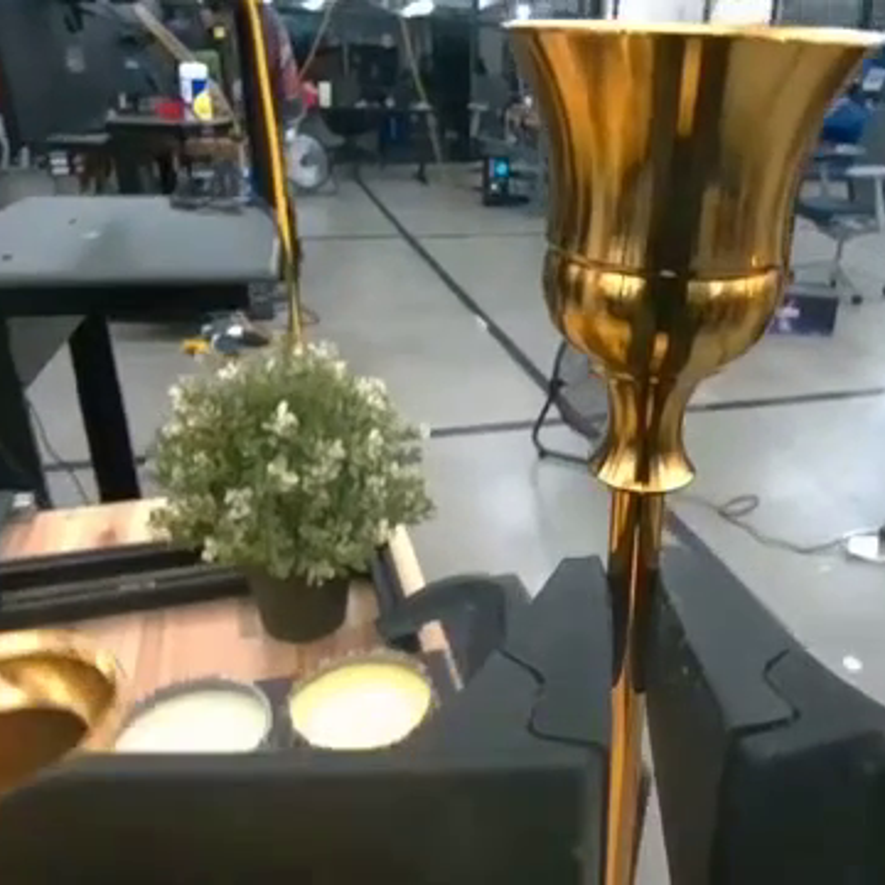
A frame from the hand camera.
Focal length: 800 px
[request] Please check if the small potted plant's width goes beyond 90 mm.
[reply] yep
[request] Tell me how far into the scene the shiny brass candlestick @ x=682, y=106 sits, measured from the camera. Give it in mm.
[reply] About 78 mm.
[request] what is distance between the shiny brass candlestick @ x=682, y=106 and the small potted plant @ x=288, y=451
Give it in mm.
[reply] Estimated: 464 mm.
